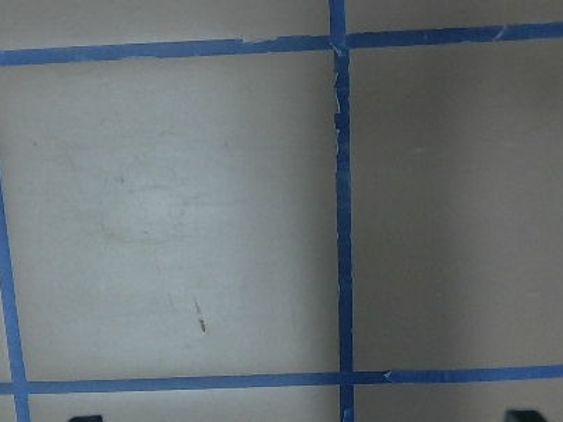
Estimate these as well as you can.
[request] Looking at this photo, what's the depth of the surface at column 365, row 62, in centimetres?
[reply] 42.8 cm.
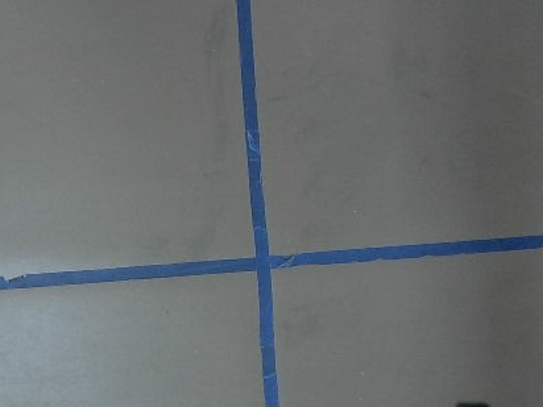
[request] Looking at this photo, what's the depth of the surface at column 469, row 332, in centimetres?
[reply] 47.3 cm.
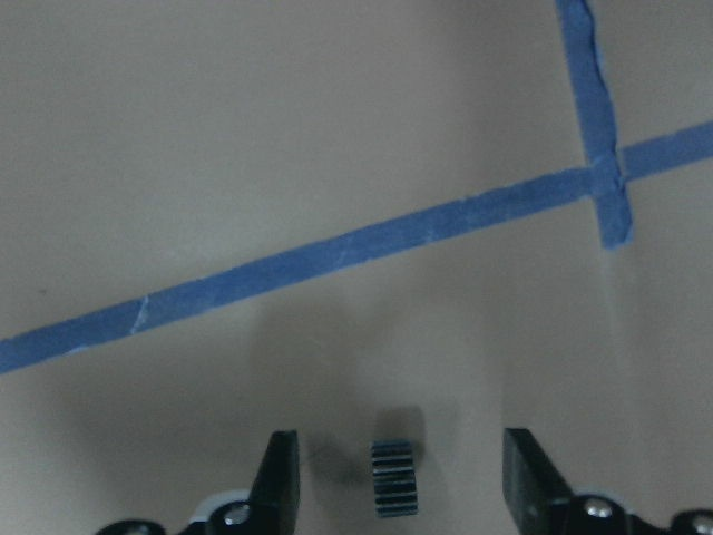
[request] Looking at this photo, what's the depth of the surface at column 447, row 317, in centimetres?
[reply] 15.5 cm.
